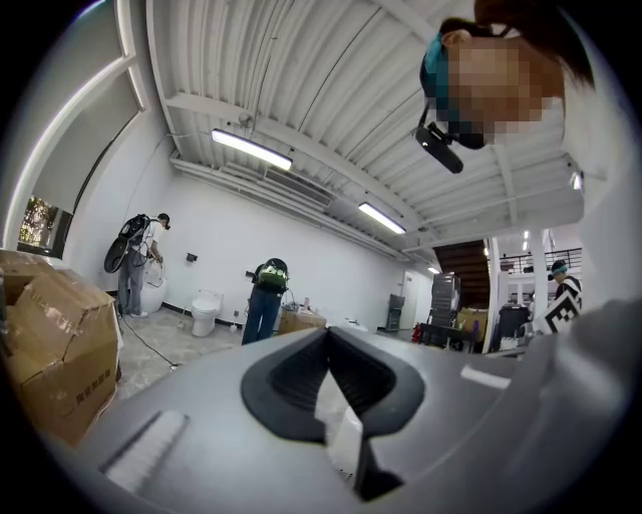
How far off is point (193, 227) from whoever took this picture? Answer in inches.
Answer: 85.3
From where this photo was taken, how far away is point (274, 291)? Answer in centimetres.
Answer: 166.1
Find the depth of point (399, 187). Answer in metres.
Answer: 2.119
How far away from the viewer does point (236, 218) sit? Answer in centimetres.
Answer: 256.4
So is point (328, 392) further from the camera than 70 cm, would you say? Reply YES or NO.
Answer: YES.
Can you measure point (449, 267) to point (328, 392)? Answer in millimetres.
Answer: 3960
